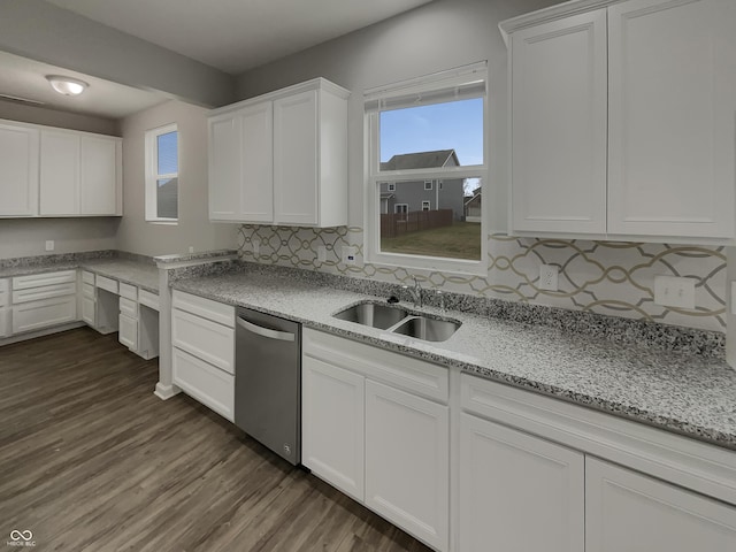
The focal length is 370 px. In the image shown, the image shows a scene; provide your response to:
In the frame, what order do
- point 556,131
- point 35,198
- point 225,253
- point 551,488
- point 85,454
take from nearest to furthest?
point 551,488 → point 556,131 → point 85,454 → point 225,253 → point 35,198

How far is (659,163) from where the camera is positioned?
50.9 inches

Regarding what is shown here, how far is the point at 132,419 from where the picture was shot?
269 cm

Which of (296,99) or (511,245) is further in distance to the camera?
(296,99)

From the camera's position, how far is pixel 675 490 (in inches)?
41.2

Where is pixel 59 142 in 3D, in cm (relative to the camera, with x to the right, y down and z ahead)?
(-361, -157, 435)

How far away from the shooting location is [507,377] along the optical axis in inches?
51.2

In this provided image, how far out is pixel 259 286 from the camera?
267cm

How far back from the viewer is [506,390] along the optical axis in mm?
1330

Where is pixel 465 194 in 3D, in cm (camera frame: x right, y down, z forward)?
(57, -48, 219)

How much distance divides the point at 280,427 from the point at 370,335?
35.8 inches

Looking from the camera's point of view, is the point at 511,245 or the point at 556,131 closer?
the point at 556,131

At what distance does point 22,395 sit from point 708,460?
14.0 ft

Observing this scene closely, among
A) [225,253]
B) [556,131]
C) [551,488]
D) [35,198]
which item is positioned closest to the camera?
[551,488]

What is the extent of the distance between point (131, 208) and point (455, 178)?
14.7 ft

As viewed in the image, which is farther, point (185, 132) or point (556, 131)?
point (185, 132)

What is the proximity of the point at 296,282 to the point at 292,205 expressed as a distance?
649 mm

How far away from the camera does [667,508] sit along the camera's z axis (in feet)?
3.48

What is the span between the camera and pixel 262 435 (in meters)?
2.24

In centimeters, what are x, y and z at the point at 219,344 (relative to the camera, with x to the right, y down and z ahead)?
(-99, 45, 247)

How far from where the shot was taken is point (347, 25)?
2.44 meters

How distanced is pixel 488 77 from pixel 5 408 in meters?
4.04

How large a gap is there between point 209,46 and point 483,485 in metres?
3.29
